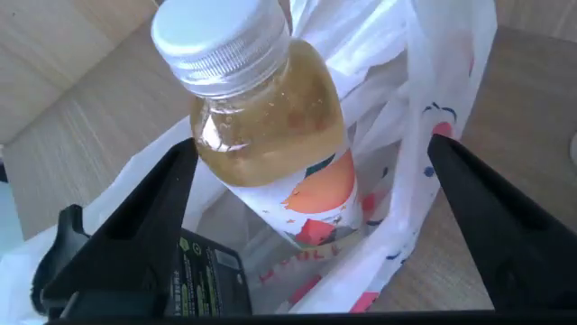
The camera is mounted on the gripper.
How far from the camera would you say point (41, 80) is (cm)? Digits only.
44.6
How far from the camera would you say point (18, 50) is (cm)? Digits only.
41.0
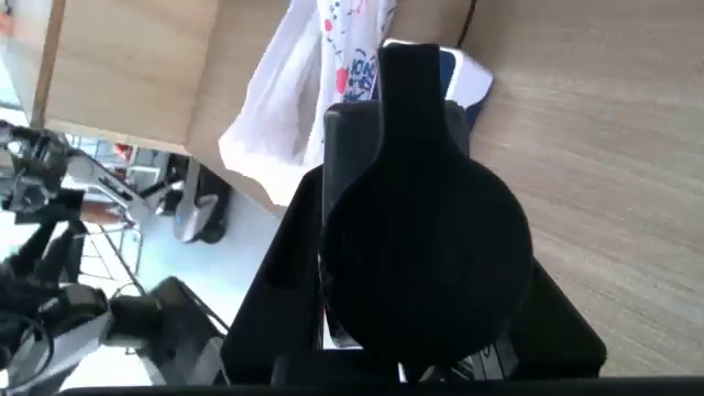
How far from the camera would you say point (198, 207) is (cm)? Digits only.
187.0
How far from the camera would you say point (241, 255) is (cm)? Digits only.
188.4
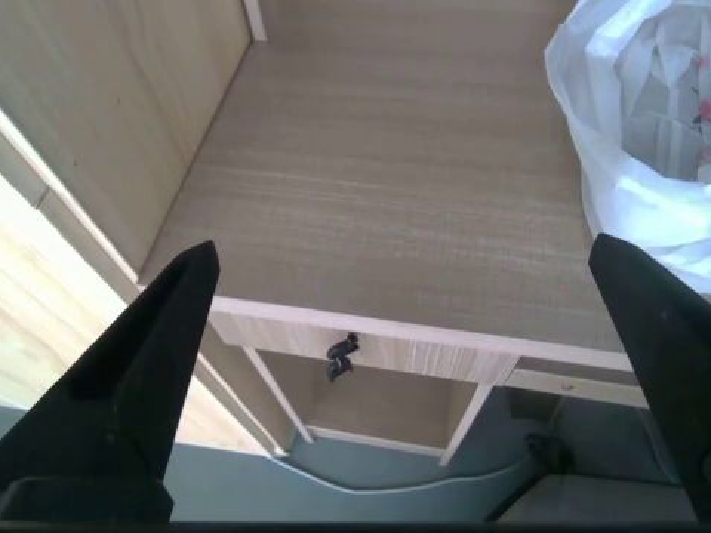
How far from the camera would you say point (645, 171) is (cm)? Digits only.
30.0
How far from the camera would you say point (516, 495) is (cm)? Digits only.
85.2
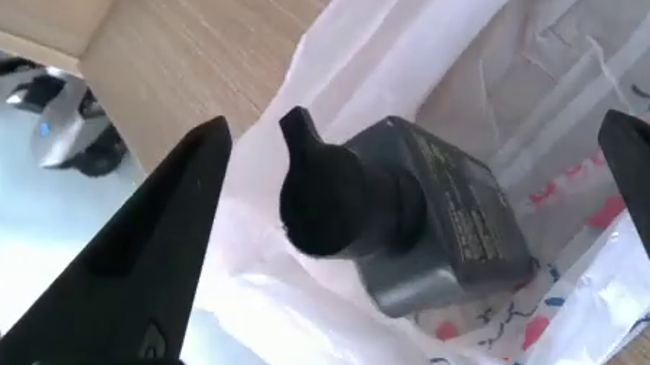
How far from the camera would you say point (377, 6) is (cm)? Digits only.
24.9
How far from the camera would you say point (506, 183) is (cm)? Digits only.
22.3
